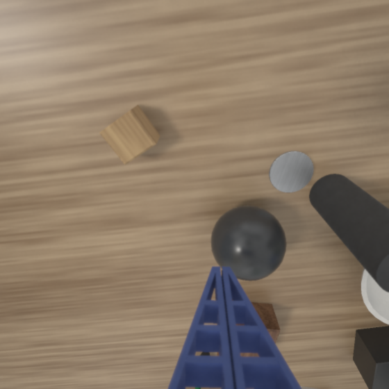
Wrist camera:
What's the camera depth reading for the block at pixel (373,356)?
About 201 millimetres
Relative to the ball at pixel (249,242), how far back does the coin at pixel (291,171) sit?
About 23 millimetres
How far away from the viewer does the cylinder at pixel (356,222) sit?
About 126 millimetres
Can you tell how far the cube at pixel (130,134) is from the camera?
About 137 millimetres
